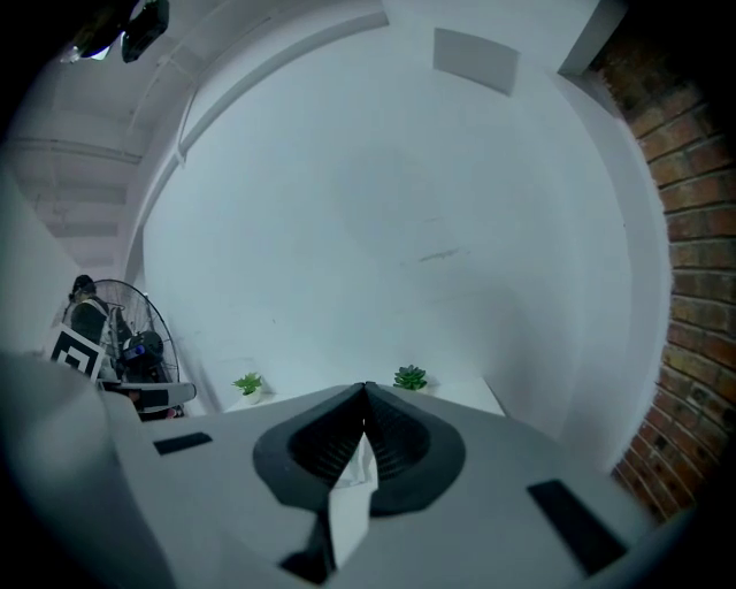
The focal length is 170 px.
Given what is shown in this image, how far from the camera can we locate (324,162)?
1.184 ft

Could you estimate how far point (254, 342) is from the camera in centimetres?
49.0

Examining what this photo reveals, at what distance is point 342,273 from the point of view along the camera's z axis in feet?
1.28

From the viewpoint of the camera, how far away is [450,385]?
1.179ft

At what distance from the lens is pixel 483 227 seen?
12.08 inches

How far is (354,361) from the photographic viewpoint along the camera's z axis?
1.358ft

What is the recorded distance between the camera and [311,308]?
0.42 m

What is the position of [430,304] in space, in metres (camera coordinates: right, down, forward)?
(0.131, 0.017, 0.355)

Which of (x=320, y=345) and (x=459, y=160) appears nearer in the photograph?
(x=459, y=160)

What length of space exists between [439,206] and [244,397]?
76.1 centimetres

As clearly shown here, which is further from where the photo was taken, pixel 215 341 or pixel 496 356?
pixel 215 341

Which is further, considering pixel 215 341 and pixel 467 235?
pixel 215 341

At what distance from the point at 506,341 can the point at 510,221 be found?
0.26 meters

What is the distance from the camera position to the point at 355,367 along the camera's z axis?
0.42m

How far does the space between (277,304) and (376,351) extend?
11.57 inches

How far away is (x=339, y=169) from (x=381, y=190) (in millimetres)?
119

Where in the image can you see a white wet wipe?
(351, 498)

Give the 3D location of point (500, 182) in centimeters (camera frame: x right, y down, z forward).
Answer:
(28.3, -24.4, 28.0)
